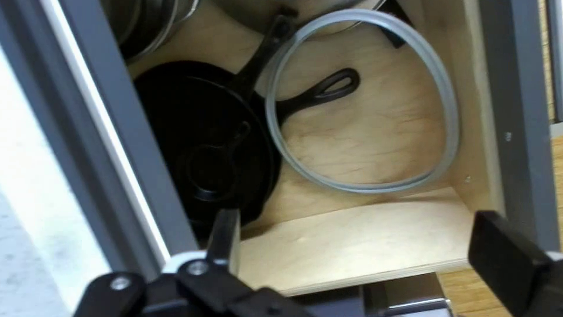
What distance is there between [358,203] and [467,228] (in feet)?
0.602

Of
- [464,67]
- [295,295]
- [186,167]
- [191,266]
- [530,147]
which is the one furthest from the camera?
[186,167]

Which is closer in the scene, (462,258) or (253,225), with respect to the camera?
(462,258)

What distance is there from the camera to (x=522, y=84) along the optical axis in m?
0.342

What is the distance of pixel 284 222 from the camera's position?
2.312 ft

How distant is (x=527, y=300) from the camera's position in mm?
126

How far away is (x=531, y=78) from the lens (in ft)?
1.114

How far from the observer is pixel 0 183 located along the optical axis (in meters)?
0.199

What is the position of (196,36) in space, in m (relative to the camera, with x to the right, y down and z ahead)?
(-0.120, -0.172, 0.614)

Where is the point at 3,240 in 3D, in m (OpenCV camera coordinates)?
(-0.138, 0.041, 0.208)

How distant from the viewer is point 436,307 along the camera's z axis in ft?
1.705

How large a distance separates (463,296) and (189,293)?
1196 mm

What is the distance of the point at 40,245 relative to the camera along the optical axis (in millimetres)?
209

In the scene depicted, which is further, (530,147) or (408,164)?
(408,164)

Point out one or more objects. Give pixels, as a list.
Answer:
- clear ring (448, 109)

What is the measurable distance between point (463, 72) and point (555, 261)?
377mm

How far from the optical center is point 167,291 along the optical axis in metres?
0.111

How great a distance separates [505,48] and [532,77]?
0.033 m
